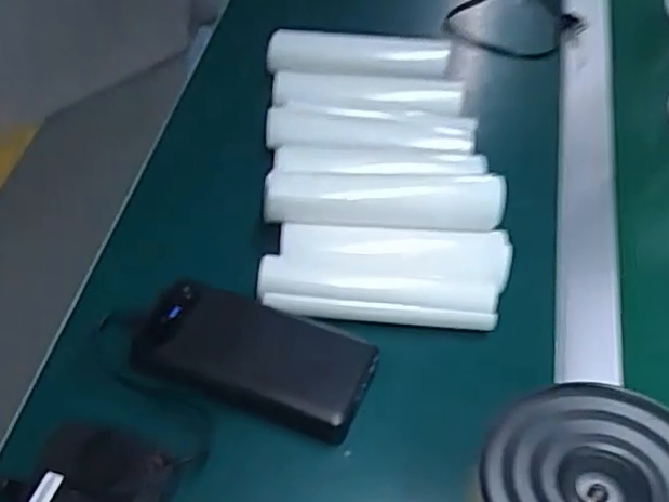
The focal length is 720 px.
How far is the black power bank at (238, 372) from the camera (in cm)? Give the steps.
Edges: (146, 314), (362, 400)
Physical span: about 15.8 cm
Apparent span = sqrt((362 - 146)^2 + (400 - 314)^2) = 232 px
Distance = focal length * physical span / apparent span = 720 * 15.8 / 232 = 49.0 cm
